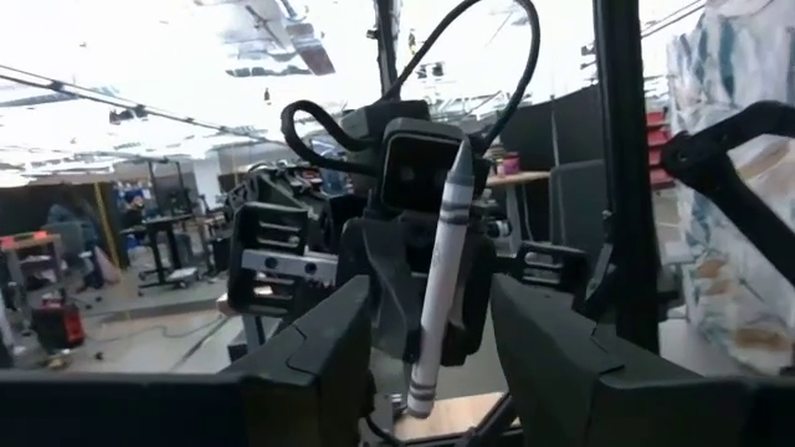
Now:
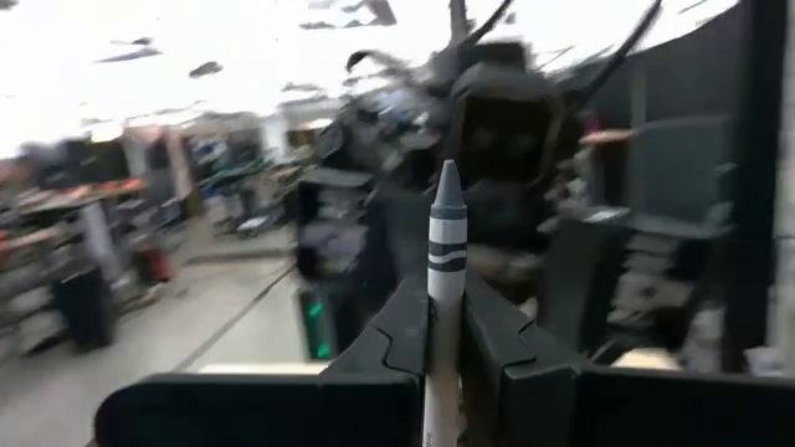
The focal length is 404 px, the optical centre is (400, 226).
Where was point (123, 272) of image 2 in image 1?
[20, 339]
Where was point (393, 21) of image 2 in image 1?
[331, 70]
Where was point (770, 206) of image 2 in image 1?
[645, 246]
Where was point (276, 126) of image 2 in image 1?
[208, 170]
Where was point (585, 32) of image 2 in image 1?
[505, 82]
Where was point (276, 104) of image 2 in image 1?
[208, 148]
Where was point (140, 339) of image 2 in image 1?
hidden
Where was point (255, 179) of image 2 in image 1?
[185, 226]
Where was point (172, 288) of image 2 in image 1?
[84, 352]
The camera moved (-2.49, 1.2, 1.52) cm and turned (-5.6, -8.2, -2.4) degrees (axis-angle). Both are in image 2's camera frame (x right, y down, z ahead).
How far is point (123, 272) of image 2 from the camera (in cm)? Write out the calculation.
Same point in image 1: (20, 339)
Lens distortion: small
Corrected for the turn = (20, 339) rotated by (5.6, 8.2, 2.4) degrees = (119, 275)
Shift in x = 119 - 123 = -4 px, too small to triangulate
Depth by eye ≈ 398.4 cm
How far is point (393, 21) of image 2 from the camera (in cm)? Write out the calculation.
Same point in image 1: (331, 70)
Lens distortion: small
Corrected for the turn = (331, 70) rotated by (5.6, 8.2, 2.4) degrees = (395, 23)
Shift in x = 395 - 393 = 2 px, too small to triangulate
Depth by eye ≈ 461.4 cm
